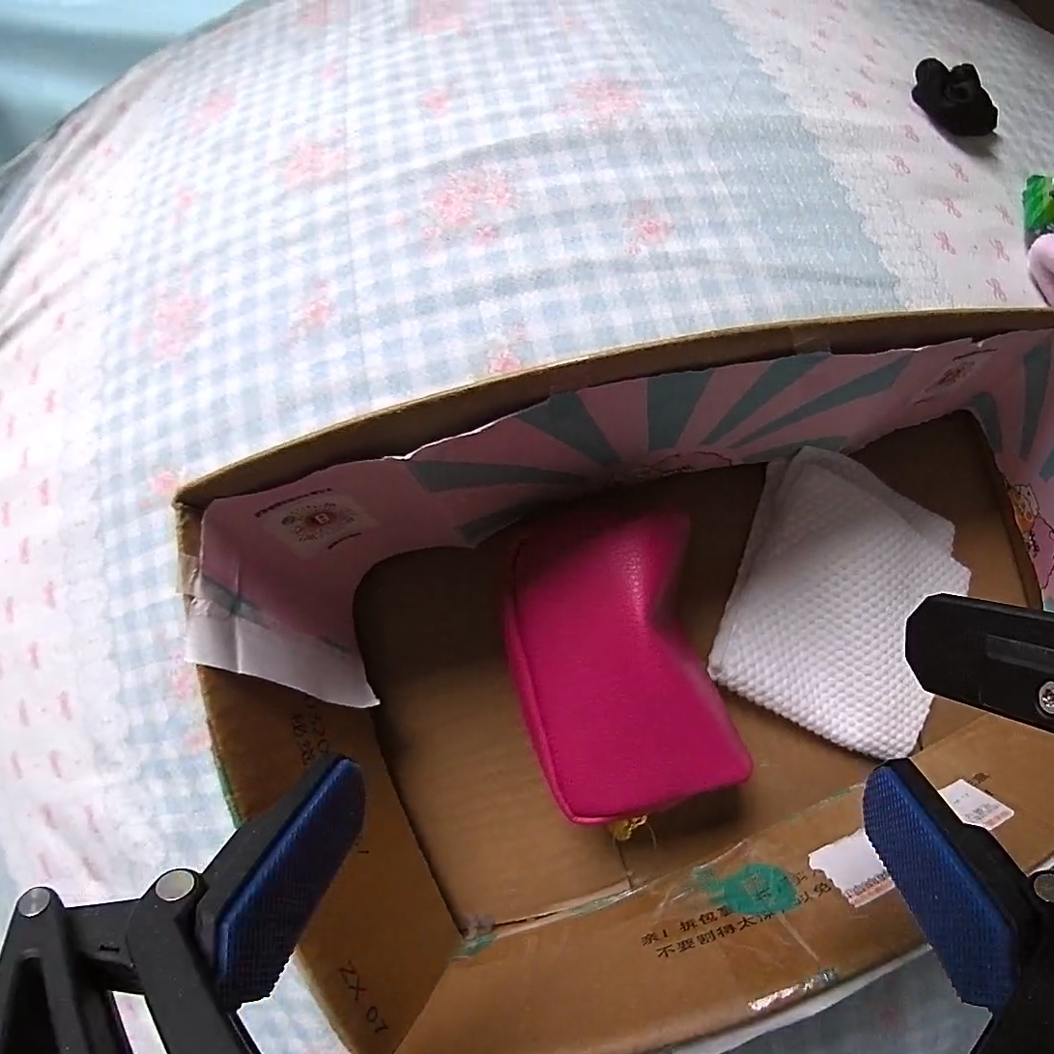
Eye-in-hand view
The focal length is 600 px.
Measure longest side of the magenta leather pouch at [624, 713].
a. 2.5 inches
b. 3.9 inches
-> b
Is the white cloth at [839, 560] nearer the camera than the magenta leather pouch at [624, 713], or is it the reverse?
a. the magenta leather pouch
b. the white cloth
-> a
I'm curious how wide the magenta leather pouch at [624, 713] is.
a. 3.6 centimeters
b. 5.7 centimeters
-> b
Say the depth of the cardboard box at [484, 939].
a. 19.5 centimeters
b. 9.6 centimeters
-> a
